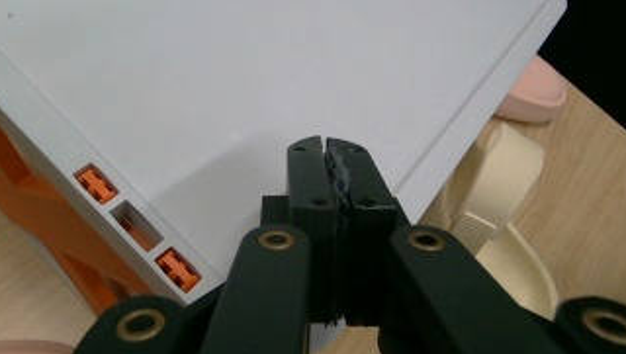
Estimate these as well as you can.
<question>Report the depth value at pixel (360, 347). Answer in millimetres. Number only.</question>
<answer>275</answer>
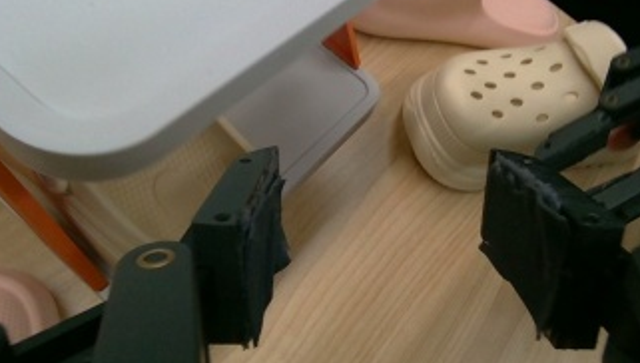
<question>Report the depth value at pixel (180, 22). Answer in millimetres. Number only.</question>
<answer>117</answer>
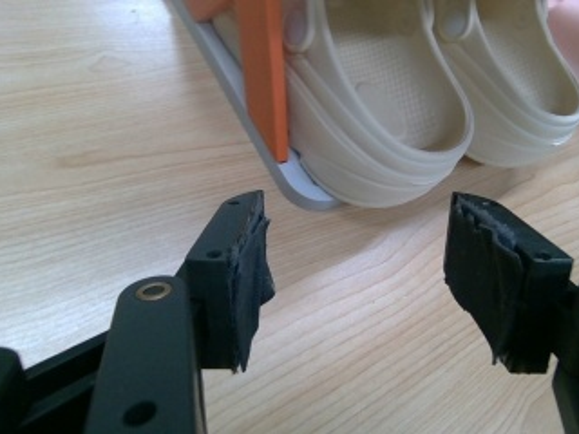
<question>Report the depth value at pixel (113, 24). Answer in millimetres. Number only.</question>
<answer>242</answer>
